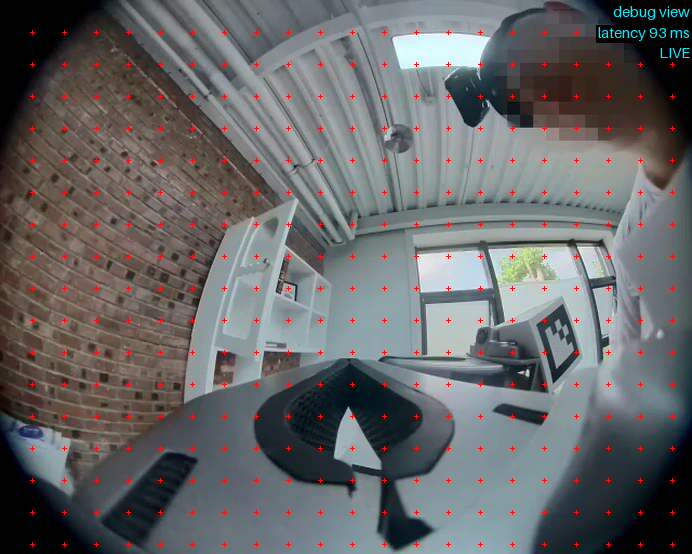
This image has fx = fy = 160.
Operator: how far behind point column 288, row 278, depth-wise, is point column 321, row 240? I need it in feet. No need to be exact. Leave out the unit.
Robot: 2
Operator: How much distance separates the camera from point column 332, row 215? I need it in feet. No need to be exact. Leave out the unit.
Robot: 6
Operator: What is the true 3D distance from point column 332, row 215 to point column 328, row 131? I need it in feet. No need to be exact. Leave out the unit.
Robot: 3
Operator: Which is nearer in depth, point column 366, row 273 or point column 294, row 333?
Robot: point column 294, row 333
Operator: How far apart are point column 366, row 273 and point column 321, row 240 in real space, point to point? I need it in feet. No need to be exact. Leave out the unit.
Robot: 2
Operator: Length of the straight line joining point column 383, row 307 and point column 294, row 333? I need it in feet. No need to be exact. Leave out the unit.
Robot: 3
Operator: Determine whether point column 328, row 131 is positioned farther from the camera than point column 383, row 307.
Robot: Nope
